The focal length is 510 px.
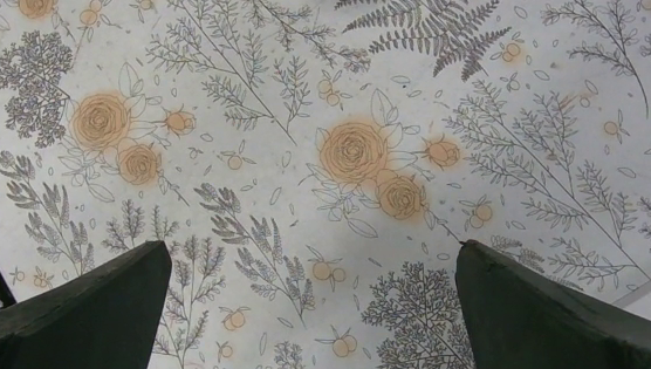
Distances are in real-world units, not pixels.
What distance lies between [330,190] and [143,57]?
15.9 centimetres

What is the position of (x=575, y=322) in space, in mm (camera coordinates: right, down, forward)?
(42, 23, 85)

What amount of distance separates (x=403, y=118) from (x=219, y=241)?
142 millimetres

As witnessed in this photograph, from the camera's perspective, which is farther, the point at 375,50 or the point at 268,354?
the point at 375,50

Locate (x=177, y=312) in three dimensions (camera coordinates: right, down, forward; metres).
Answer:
(-0.093, 0.080, 0.315)

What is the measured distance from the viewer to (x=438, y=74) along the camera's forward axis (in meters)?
0.34

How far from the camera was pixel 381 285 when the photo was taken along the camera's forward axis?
1.027 feet

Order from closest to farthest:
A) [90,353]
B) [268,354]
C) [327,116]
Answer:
[90,353] → [268,354] → [327,116]

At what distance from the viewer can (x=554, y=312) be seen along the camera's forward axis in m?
0.09

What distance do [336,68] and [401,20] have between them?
0.179ft

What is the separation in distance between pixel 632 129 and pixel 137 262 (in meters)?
0.32

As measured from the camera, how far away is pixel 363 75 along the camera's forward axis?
1.104 feet

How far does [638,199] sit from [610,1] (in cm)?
13.2

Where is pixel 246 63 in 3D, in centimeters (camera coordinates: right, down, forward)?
(-5.4, -8.1, 34.1)

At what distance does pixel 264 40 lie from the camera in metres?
0.34

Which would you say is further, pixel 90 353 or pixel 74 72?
pixel 74 72

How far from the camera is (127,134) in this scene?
0.34 metres

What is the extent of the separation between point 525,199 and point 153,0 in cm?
28.4

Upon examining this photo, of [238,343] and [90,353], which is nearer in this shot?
[90,353]

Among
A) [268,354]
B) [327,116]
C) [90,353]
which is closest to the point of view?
[90,353]

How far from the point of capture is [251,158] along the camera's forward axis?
330 mm

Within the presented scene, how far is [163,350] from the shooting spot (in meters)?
0.31

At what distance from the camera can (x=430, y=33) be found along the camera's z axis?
1.114 feet
